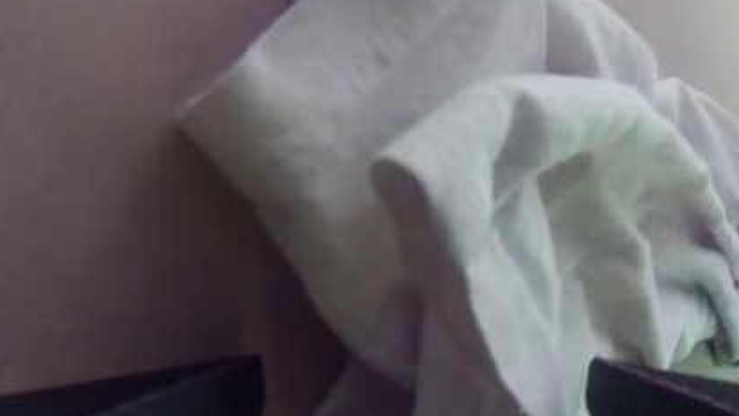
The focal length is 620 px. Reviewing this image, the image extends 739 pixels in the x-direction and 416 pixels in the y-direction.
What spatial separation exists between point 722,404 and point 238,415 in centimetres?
7.4

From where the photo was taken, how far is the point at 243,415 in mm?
101

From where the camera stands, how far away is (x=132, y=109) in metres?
0.099

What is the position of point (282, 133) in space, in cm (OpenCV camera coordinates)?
(-1.3, -1.1, 9.3)

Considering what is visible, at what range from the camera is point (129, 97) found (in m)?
0.098

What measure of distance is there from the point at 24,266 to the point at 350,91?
6.0cm

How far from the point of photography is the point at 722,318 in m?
0.295

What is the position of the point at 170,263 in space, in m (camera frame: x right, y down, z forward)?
(-0.036, 0.010, 0.107)

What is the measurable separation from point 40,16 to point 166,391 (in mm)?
61

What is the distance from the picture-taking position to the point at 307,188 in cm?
9.7

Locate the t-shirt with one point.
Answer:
[415, 79]

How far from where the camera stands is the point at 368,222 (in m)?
0.100

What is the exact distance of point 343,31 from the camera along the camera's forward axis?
0.097 metres

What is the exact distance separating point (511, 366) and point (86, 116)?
79mm

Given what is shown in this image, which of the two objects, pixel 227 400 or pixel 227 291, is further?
pixel 227 291

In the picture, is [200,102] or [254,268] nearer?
[200,102]

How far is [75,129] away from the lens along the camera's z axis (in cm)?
9.2

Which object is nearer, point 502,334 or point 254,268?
point 502,334
